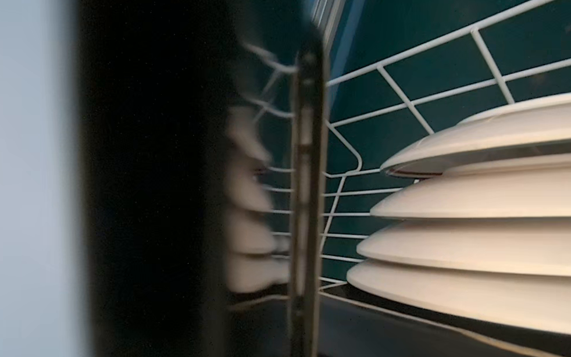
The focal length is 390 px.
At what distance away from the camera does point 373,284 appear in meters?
0.19

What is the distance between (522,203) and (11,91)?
41.2cm

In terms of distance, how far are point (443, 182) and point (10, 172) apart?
0.37 m

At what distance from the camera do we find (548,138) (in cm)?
16.1

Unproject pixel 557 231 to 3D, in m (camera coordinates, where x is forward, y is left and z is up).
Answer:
(0.145, -0.096, -0.019)

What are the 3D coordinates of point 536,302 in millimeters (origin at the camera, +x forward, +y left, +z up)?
(135, -86, -41)

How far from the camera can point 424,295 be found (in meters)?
0.17

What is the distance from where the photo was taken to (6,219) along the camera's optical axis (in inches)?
13.79

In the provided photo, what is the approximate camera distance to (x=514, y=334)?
0.14 m

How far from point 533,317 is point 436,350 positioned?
0.108ft

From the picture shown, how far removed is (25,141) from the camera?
368mm

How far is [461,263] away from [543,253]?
28mm

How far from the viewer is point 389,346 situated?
147 mm

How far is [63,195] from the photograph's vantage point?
0.38 metres

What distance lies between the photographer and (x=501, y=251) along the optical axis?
152 millimetres

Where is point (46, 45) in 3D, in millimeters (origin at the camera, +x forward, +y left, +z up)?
(389, 230, 116)
